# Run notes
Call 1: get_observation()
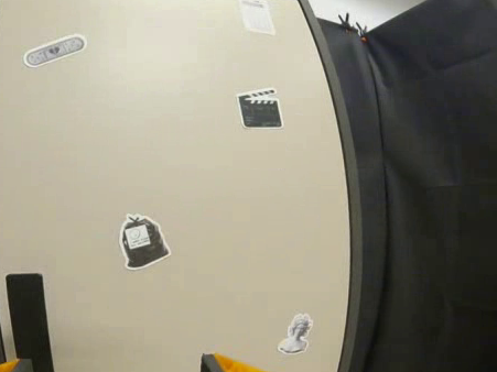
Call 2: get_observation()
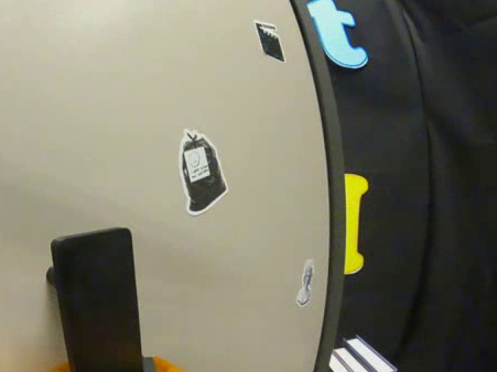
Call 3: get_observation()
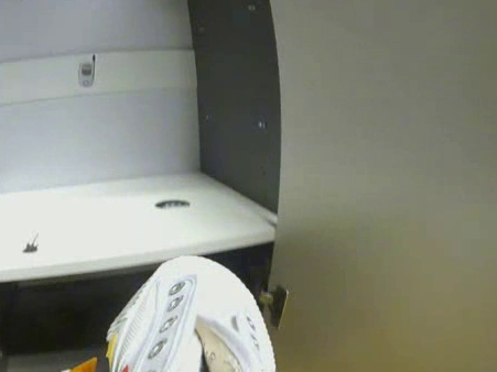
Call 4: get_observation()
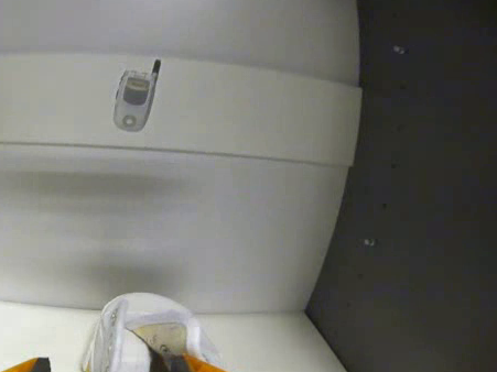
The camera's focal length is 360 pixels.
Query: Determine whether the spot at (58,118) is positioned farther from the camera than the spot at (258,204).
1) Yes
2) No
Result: 2
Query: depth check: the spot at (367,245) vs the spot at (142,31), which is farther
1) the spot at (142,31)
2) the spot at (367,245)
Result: 2
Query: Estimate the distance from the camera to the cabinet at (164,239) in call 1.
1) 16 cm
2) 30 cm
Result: 2
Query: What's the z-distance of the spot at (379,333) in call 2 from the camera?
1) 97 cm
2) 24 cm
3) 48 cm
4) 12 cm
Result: 1
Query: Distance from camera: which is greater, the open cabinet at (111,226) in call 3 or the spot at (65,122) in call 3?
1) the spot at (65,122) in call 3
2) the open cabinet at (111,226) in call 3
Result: 1
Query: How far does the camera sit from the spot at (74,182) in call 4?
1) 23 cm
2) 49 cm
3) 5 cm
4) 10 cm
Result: 1
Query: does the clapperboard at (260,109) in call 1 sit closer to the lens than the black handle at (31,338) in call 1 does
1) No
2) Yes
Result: 1
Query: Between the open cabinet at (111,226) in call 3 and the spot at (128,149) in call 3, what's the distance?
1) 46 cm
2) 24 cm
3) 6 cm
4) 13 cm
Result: 2
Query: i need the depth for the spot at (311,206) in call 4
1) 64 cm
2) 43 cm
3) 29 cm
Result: 3
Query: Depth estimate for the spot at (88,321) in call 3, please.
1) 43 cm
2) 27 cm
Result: 1
